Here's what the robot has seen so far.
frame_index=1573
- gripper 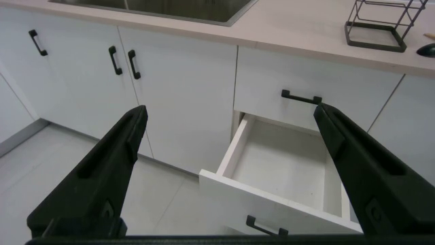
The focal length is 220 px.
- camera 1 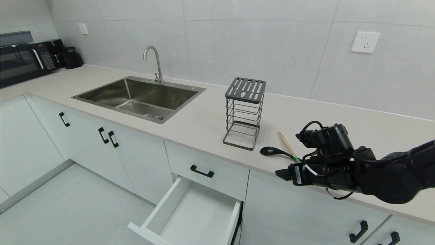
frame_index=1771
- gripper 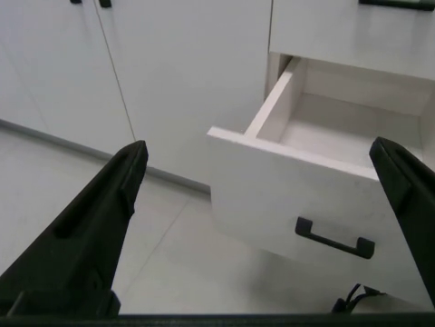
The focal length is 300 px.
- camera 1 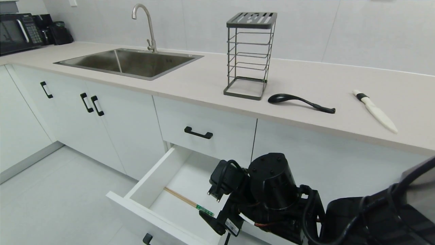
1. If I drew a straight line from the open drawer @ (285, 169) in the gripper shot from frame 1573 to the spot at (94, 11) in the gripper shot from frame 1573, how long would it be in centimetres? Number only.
81.3
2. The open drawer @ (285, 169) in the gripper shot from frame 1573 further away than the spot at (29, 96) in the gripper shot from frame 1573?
No
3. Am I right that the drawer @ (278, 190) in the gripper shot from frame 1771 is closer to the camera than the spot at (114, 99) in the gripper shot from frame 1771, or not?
Yes
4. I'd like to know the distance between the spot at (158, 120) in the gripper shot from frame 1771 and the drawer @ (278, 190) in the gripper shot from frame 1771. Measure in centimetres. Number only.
49.0
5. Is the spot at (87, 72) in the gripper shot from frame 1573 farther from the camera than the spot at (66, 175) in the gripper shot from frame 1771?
No
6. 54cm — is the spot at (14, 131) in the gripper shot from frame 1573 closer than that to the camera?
No
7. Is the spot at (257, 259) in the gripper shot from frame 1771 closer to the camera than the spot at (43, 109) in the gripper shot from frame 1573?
Yes
